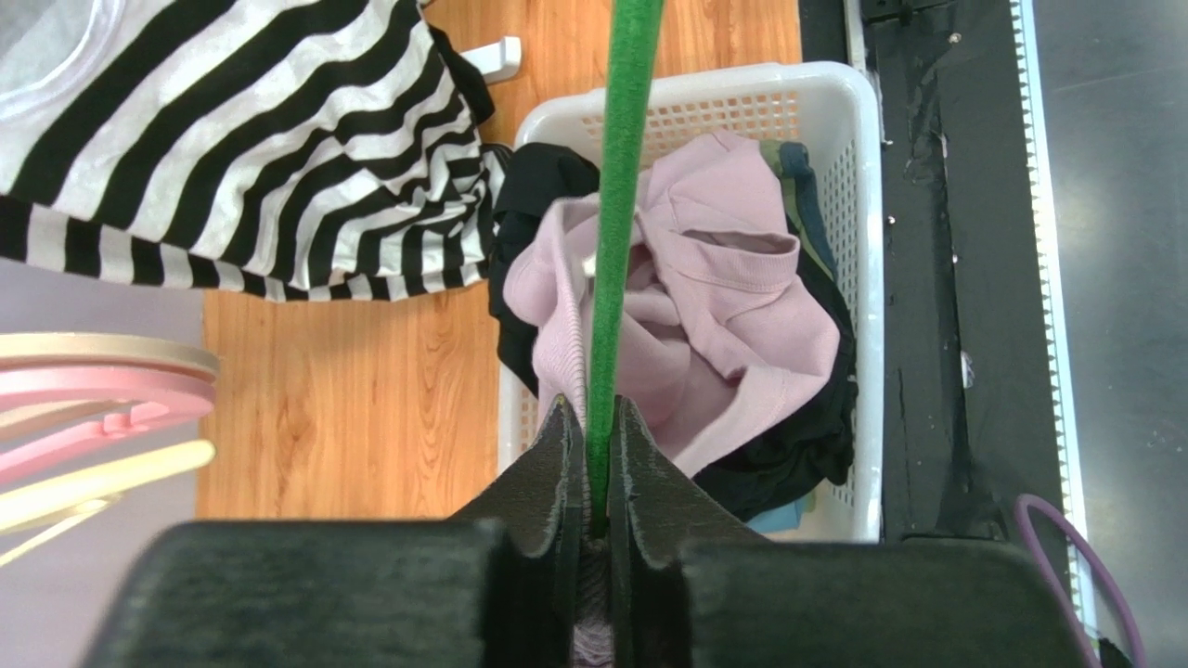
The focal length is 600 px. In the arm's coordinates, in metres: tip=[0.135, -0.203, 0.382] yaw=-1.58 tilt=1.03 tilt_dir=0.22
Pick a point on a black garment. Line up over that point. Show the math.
Black garment: at (550, 173)
Spot straight below the gripper: (767, 412)
Gap right in the picture ≈ -0.149 m
Gap up in the picture ≈ 0.185 m
Picture right, in the arm's axes = (cos(yaw), sin(yaw)) = (cos(-1.58), sin(-1.58)) = (-0.009, -1.000)
Picture up, in the arm's axes = (-sin(yaw), cos(yaw)) = (1.000, -0.009)
Move = gap right × picture right + gap up × picture up = -0.149 × (-0.009, -1.000) + 0.185 × (1.000, -0.009) = (0.186, 0.147) m
New position = tip + move = (0.135, -0.203) + (0.186, 0.147) = (0.321, -0.056) m
Length of the move = √(0.186² + 0.147²) = 0.237 m
Lined up before the move (within 0.02 m)? 0.237 ≥ 0.02, so no
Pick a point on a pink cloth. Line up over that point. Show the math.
Pink cloth: at (728, 349)
Spot straight below the gripper: (767, 412)
Gap right in the picture ≈ -0.001 m
Gap up in the picture ≈ 0.035 m
Picture right, in the arm's axes = (cos(yaw), sin(yaw)) = (cos(-1.58), sin(-1.58)) = (-0.009, -1.000)
Picture up, in the arm's axes = (-sin(yaw), cos(yaw)) = (1.000, -0.009)
Move = gap right × picture right + gap up × picture up = -0.001 × (-0.009, -1.000) + 0.035 × (1.000, -0.009) = (0.035, 0.001) m
New position = tip + move = (0.135, -0.203) + (0.035, 0.001) = (0.170, -0.202) m
Length of the move = √(0.035² + 0.001²) = 0.035 m
Lined up before the move (within 0.02 m)? 0.035 ≥ 0.02, so no
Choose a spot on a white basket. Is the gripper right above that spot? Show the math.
White basket: at (806, 103)
Spot straight below the gripper: (767, 412)
Gap right in the picture ≈ 0.041 m
Gap up in the picture ≈ 0.218 m
Picture right, in the arm's axes = (cos(yaw), sin(yaw)) = (cos(-1.58), sin(-1.58)) = (-0.009, -1.000)
Picture up, in the arm's axes = (-sin(yaw), cos(yaw)) = (1.000, -0.009)
Move = gap right × picture right + gap up × picture up = 0.041 × (-0.009, -1.000) + 0.218 × (1.000, -0.009) = (0.218, -0.043) m
New position = tip + move = (0.135, -0.203) + (0.218, -0.043) = (0.353, -0.246) m
Length of the move = √(0.218² + (-0.043)²) = 0.222 m
Lined up (within 0.02 m)? 0.222 ≥ 0.02, so no
